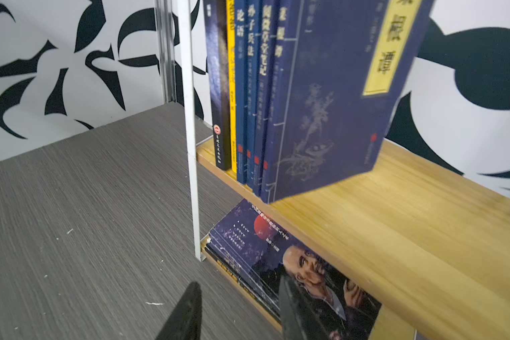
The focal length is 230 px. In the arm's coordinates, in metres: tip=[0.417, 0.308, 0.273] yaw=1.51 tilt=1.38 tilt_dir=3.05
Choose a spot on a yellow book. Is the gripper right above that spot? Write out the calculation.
Yellow book: at (231, 19)
Where the gripper would land: below the image
Error right in the image ≈ -0.014 m
Error up in the image ≈ 0.127 m
Image right, in the arm's axes = (cos(yaw), sin(yaw)) = (cos(1.51), sin(1.51)) = (0.061, 0.998)
Image up, in the arm's axes = (-sin(yaw), cos(yaw)) = (-0.998, 0.061)
Move = error right × image right + error up × image up = -0.014 × (0.061, 0.998) + 0.127 × (-0.998, 0.061) = (-0.128, -0.006) m
Target = tip + move = (0.417, 0.308) + (-0.128, -0.006) = (0.289, 0.302) m
Length of the move = √((-0.128)² + (-0.006)²) = 0.128 m
Lined up (within 0.02 m)? 0.128 ≥ 0.02, so no
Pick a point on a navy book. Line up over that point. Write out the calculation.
Navy book: at (260, 254)
Where the gripper would land: below the image
Error right in the image ≈ 0.048 m
Error up in the image ≈ 0.119 m
Image right, in the arm's axes = (cos(yaw), sin(yaw)) = (cos(1.51), sin(1.51)) = (0.061, 0.998)
Image up, in the arm's axes = (-sin(yaw), cos(yaw)) = (-0.998, 0.061)
Move = error right × image right + error up × image up = 0.048 × (0.061, 0.998) + 0.119 × (-0.998, 0.061) = (-0.116, 0.055) m
Target = tip + move = (0.417, 0.308) + (-0.116, 0.055) = (0.301, 0.363) m
Length of the move = √((-0.116)² + 0.055²) = 0.128 m
Lined up already (within 0.02 m)? 0.128 ≥ 0.02, so no
